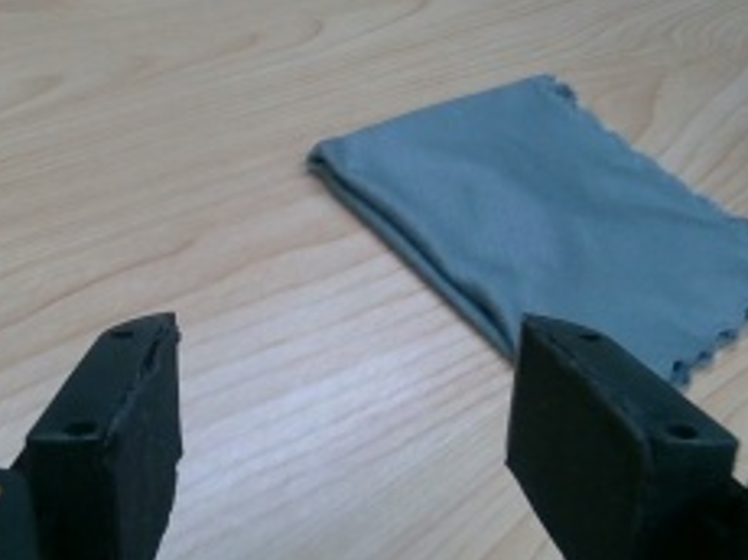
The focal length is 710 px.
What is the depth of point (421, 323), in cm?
19.5
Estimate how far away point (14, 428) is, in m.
0.156
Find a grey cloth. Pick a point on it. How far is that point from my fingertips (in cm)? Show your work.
Where the fingertips would meet: at (340, 376), depth: about 11.4 cm
Grey cloth: at (515, 203), depth: about 23.6 cm
Forward = object depth - fingertip depth = 23.6 - 11.4 = 12.2 cm
Right of the fingertips: about 6.9 cm
Down from the fingertips: about -5.0 cm
Straight-line distance = sqrt(forward^2 + right^2 + down^2) = sqrt(12.2^2 + 6.9^2 + (-5.0)^2) = 14.9 cm
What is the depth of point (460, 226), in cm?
22.1
